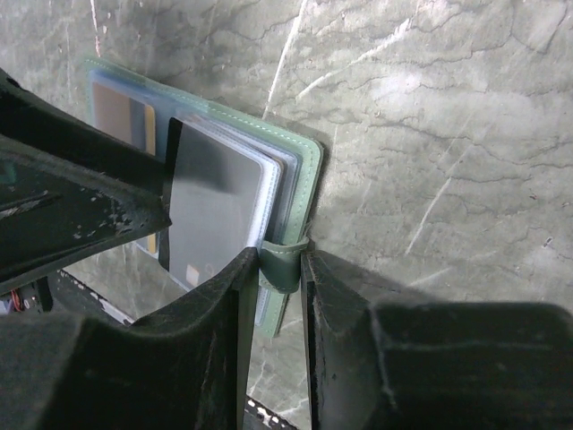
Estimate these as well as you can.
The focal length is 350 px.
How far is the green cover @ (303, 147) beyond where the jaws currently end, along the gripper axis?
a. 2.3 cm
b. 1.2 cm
a. 2.3 cm
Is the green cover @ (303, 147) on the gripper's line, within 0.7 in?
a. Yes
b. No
b. No
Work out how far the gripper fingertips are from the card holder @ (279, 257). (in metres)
0.004 m
